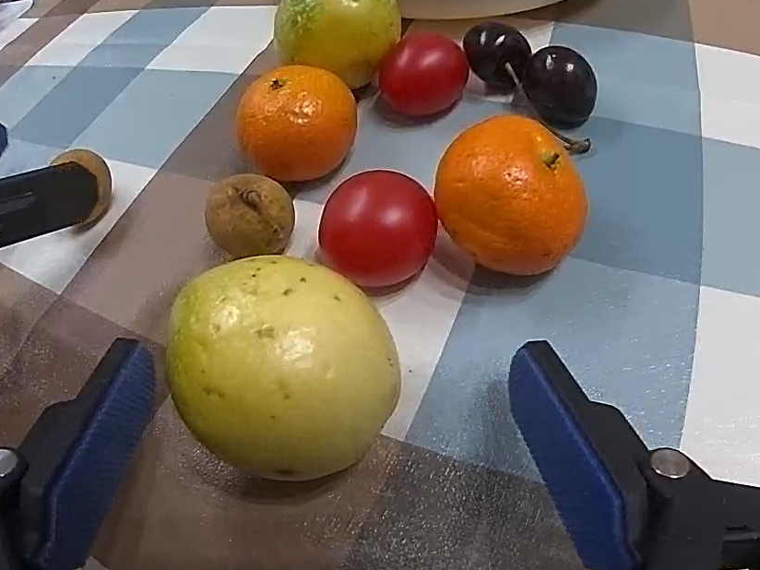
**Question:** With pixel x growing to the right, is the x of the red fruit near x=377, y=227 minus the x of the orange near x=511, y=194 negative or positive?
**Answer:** Negative.

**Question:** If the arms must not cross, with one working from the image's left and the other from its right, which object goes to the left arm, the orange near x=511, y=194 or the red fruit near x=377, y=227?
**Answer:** The red fruit.

